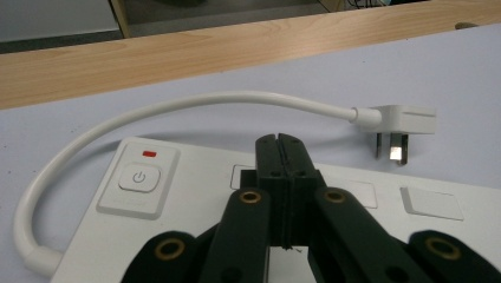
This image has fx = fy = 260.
To grasp the power button, the gripper must open about 0.018 metres.
Looking through the camera, the white power strip is about 0.125 metres away.
The distance from the camera to the power button comes out to 0.123 metres.
Along the camera's viewing axis, the plug is 0.152 metres out.
